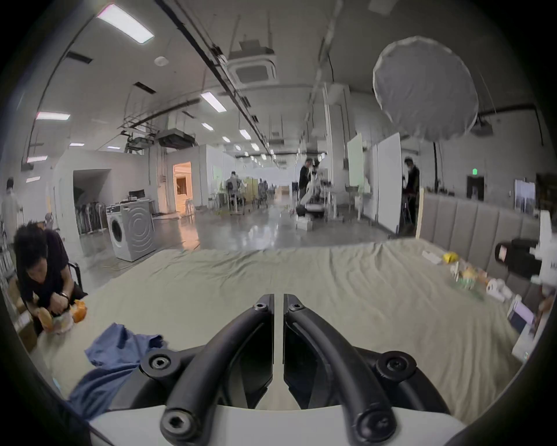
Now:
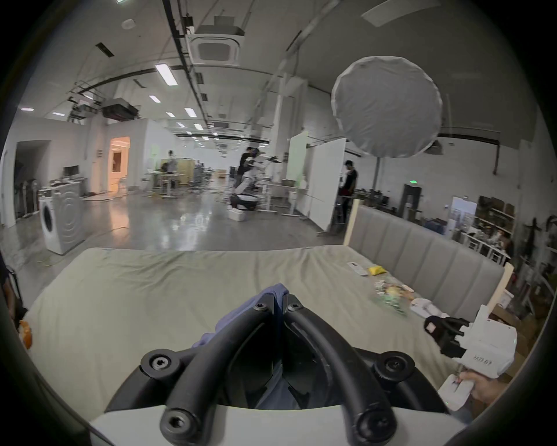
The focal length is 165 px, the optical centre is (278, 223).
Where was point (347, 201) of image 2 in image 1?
[413, 200]
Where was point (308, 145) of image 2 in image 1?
[364, 149]
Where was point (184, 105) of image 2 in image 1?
[237, 128]
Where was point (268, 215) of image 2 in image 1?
[336, 223]
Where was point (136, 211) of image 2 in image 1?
[205, 226]
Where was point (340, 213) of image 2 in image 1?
[408, 214]
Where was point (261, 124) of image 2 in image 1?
[315, 136]
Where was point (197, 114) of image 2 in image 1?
[251, 135]
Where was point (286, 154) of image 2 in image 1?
[345, 160]
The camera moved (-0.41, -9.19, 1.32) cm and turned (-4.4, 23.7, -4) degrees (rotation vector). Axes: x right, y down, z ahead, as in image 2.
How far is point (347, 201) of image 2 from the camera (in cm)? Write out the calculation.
Same point in image 1: (413, 200)
Lens distortion: too large to triangulate
Depth by eye ~ 407.9 cm
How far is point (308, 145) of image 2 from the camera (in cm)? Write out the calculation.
Same point in image 1: (364, 149)
Lens distortion: too large to triangulate
Depth by eye ~ 403.3 cm
